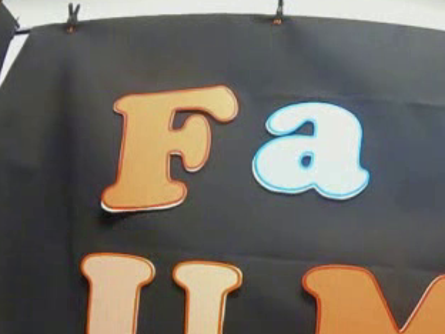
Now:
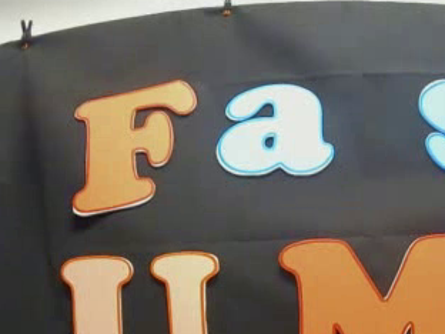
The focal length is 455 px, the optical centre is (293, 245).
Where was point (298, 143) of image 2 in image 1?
[335, 165]
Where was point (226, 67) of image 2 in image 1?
[271, 79]
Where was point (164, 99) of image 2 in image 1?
[206, 103]
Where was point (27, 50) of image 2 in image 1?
[72, 34]
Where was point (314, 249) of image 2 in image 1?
[338, 274]
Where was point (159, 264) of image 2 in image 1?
[181, 270]
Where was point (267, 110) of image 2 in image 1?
[307, 128]
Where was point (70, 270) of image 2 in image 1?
[91, 265]
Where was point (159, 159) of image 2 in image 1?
[193, 164]
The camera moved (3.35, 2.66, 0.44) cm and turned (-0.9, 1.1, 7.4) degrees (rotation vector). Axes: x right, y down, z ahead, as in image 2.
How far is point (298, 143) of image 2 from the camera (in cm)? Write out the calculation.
Match in image 1: (335, 165)
Lens distortion: too large to triangulate
Estimated depth ≈ 87.8 cm
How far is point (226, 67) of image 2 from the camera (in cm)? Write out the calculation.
Match in image 1: (271, 79)
Lens distortion: too large to triangulate
Estimated depth ≈ 92.9 cm
